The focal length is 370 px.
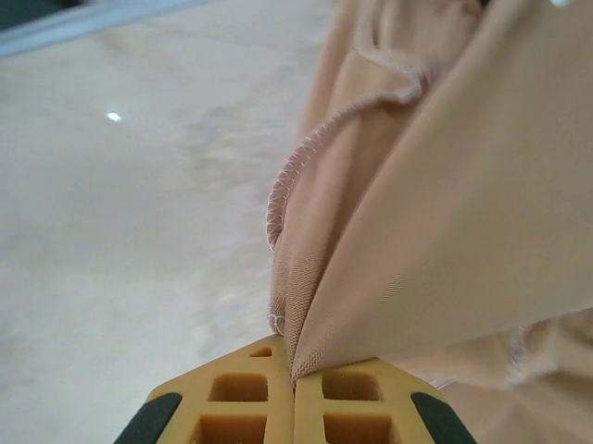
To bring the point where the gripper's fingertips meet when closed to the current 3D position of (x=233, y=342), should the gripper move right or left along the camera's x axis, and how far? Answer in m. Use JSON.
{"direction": "left", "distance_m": 0.051}

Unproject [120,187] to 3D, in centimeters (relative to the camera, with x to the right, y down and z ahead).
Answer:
(-17.9, -3.4, 37.5)

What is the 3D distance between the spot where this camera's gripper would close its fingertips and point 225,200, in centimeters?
23.8

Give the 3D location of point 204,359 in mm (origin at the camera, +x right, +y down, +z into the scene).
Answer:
(-76, 118, 306)

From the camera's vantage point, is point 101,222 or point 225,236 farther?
point 101,222

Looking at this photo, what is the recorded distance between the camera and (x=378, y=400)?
66 millimetres

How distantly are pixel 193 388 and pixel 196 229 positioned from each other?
271mm

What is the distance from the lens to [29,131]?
456 millimetres

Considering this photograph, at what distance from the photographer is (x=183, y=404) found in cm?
6.1

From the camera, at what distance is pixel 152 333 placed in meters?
0.332

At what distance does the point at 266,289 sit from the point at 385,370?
22.3 centimetres

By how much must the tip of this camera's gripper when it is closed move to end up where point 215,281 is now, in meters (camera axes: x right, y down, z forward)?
(-0.068, 0.019, 0.218)

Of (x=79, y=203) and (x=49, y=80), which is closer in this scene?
(x=79, y=203)

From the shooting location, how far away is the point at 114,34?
0.413 m

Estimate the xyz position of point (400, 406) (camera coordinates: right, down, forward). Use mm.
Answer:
(18, 31, 60)

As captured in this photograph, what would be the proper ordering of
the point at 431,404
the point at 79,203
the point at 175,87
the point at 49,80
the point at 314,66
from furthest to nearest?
the point at 49,80
the point at 79,203
the point at 175,87
the point at 314,66
the point at 431,404

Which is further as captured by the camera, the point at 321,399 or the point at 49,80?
the point at 49,80

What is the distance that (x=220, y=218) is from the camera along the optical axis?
1.046 ft

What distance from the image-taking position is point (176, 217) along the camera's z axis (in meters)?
0.338

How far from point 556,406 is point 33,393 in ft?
1.536

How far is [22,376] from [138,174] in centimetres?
26.1

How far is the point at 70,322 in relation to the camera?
37.7 cm

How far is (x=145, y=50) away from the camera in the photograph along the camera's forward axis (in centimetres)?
38.8

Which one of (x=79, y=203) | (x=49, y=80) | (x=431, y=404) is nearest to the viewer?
(x=431, y=404)

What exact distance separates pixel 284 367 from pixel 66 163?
0.441 meters

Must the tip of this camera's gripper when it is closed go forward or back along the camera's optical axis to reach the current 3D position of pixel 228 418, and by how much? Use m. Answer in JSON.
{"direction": "back", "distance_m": 0.034}

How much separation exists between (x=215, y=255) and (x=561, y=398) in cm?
25.2
